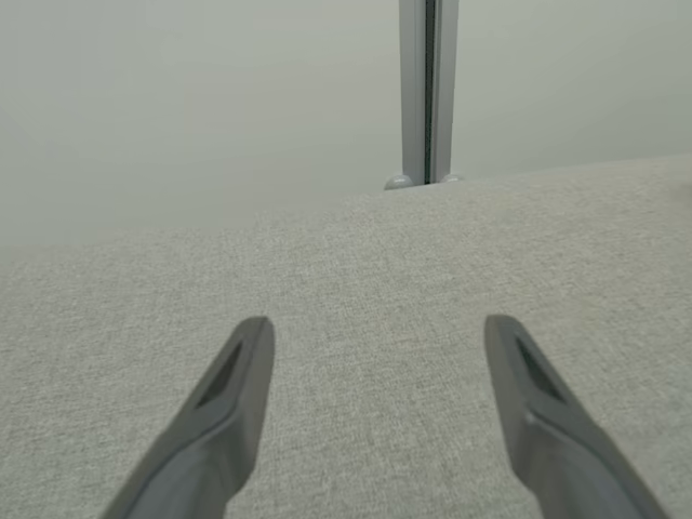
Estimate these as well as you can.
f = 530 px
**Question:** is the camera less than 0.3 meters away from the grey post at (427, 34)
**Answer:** No.

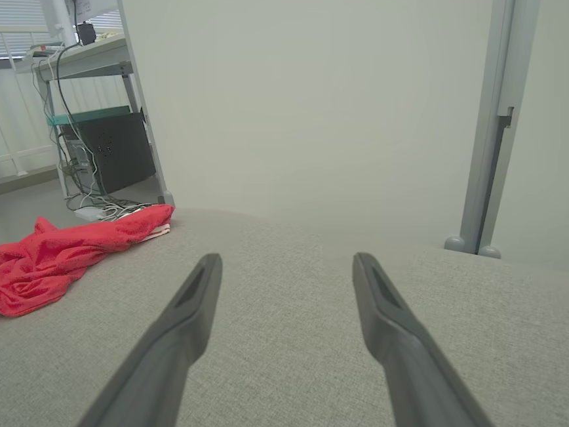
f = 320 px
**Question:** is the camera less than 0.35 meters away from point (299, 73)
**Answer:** No.

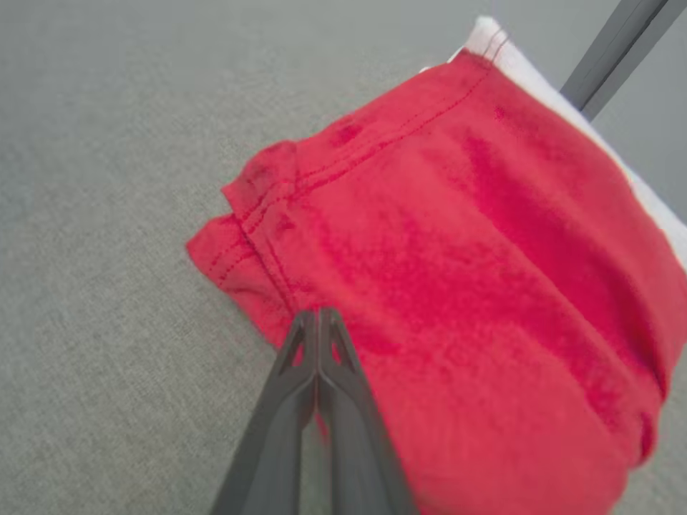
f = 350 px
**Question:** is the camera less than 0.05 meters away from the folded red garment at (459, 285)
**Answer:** No.

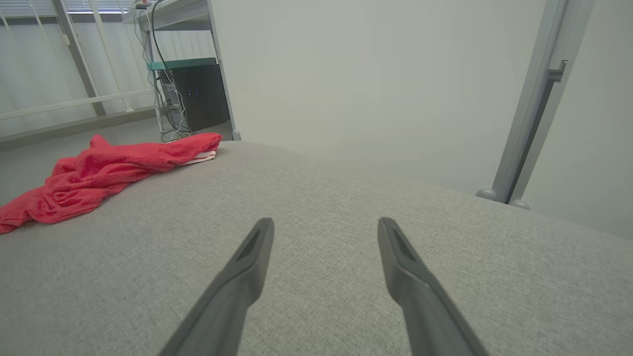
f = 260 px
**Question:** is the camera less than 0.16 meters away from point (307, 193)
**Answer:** No.

